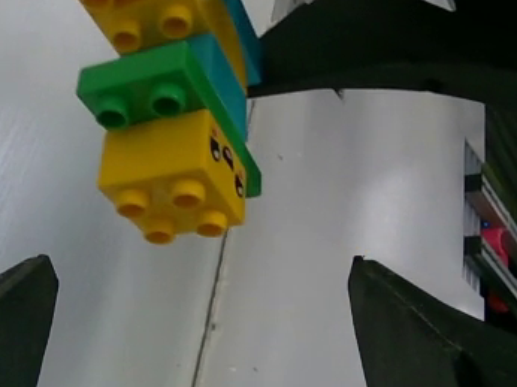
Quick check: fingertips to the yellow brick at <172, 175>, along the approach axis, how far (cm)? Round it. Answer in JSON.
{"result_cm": 2}
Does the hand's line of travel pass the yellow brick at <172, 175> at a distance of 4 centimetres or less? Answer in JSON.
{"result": true}
